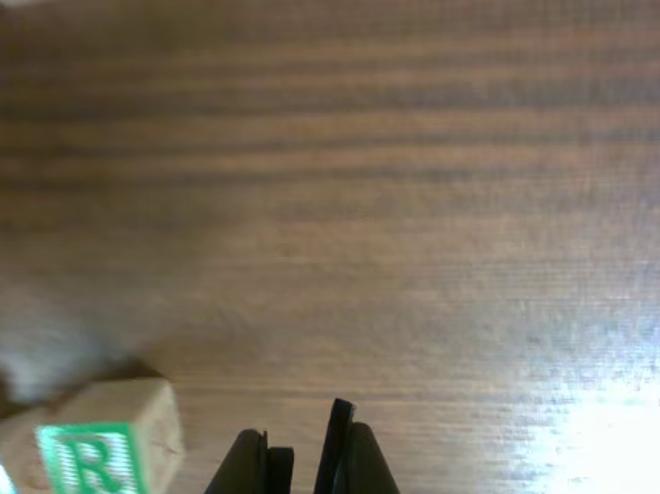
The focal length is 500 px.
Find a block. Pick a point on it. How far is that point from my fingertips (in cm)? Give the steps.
Where the fingertips would meet: at (269, 458), depth ≈ 9.5 cm
Block: at (113, 437), depth ≈ 14.3 cm
Ahead = object depth − fingertip depth = 14.3 − 9.5 = 4.8 cm
Right of the fingertips ≈ -4.5 cm
Down from the fingertips ≈ 1.2 cm
Distance = √(ahead² + right² + down²) = √(4.8² + (-4.5)² + 1.2²) = 6.7 cm
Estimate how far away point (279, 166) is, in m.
0.152
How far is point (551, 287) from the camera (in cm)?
14.6
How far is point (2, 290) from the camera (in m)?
0.175
